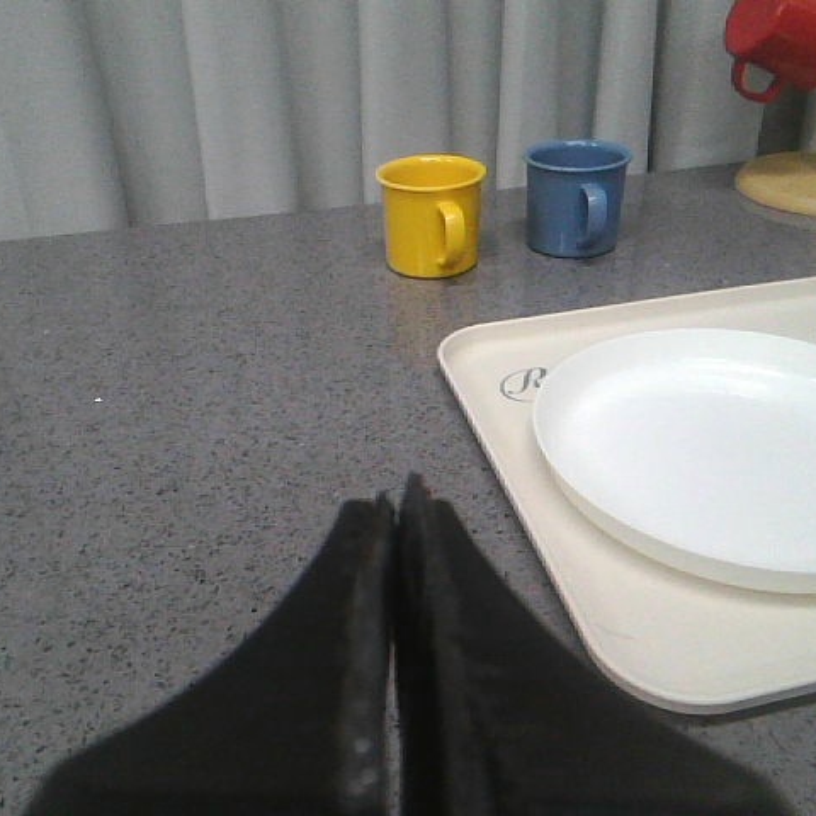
Does the yellow mug at (x=430, y=187) surpass 3 centimetres in width? Answer: yep
What is the direct line distance between the yellow mug at (x=430, y=187) and the plate at (x=752, y=459), in cm? Just the number. Answer: 27.1
For this photo, is the red mug at (x=801, y=41) or the tray at (x=692, y=645) closer to the camera? Answer: tray
